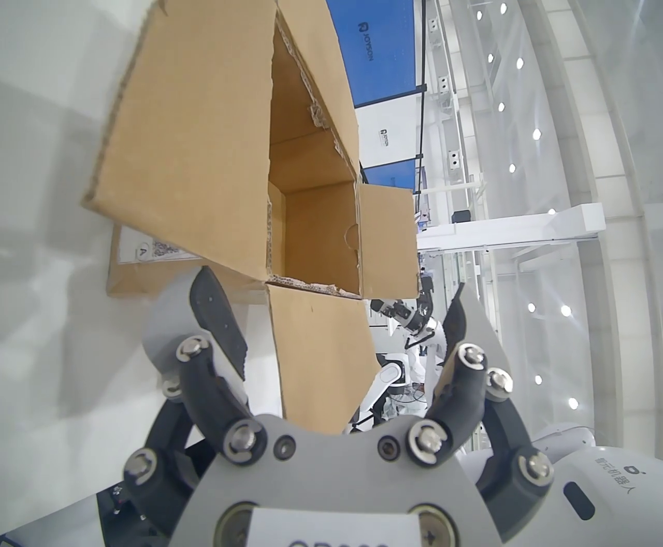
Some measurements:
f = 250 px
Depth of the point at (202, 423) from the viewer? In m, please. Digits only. 0.065
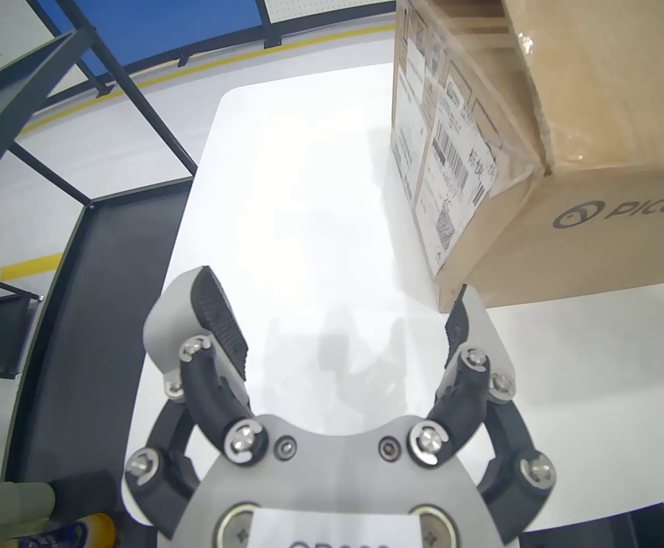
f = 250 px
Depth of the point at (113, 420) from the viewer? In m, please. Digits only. 0.385
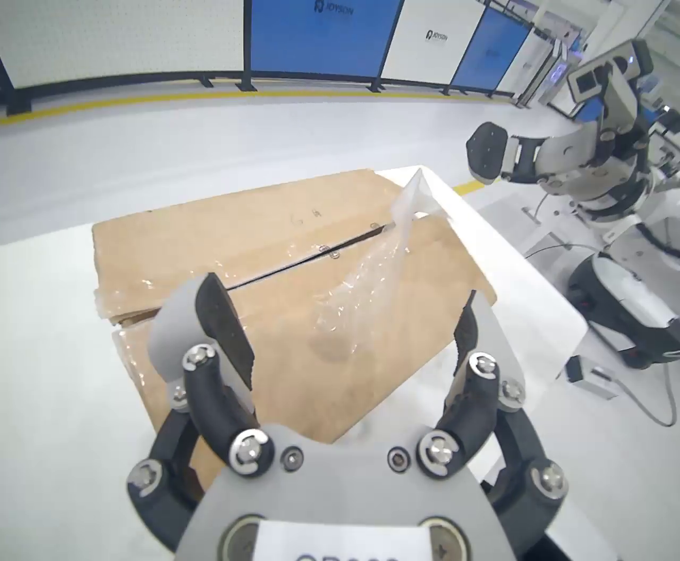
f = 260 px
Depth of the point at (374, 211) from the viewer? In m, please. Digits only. 0.281
